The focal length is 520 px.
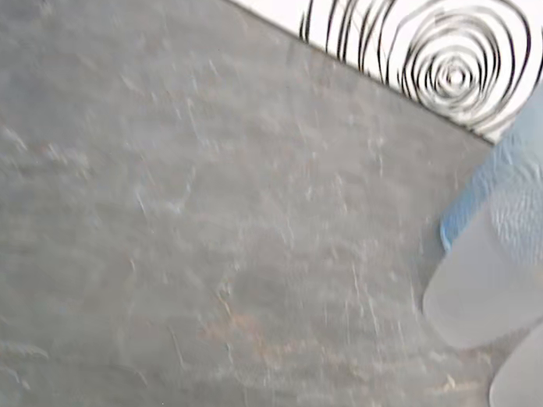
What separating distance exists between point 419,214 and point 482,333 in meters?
0.12

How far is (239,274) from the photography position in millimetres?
339

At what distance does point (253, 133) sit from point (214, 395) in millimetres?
201

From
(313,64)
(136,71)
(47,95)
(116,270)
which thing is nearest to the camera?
(116,270)

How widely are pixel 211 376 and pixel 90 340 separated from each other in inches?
2.62

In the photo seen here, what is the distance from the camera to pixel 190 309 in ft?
1.03

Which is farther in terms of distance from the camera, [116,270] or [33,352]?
[116,270]

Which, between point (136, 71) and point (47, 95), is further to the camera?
point (136, 71)

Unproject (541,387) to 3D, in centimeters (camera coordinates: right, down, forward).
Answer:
(16.2, 10.3, 28.8)

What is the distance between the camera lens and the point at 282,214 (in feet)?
1.24

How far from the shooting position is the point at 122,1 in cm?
46.3

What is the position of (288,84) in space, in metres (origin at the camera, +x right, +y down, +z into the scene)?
(0.017, -0.093, 0.469)

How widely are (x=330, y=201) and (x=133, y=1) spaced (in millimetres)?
229

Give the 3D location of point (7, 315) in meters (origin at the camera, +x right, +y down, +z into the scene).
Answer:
(-0.134, 0.056, 0.283)

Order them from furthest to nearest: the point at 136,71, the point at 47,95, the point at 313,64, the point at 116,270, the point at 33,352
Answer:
the point at 313,64 → the point at 136,71 → the point at 47,95 → the point at 116,270 → the point at 33,352

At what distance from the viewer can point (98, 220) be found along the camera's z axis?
13.13 inches

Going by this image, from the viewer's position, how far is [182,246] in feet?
1.11

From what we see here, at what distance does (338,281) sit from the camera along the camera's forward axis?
35.8cm

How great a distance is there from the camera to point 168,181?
36.7cm

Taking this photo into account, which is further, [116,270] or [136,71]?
[136,71]

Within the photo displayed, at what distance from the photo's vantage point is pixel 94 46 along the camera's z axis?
1.385ft

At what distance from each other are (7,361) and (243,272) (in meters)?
0.14

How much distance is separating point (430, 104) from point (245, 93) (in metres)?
0.23
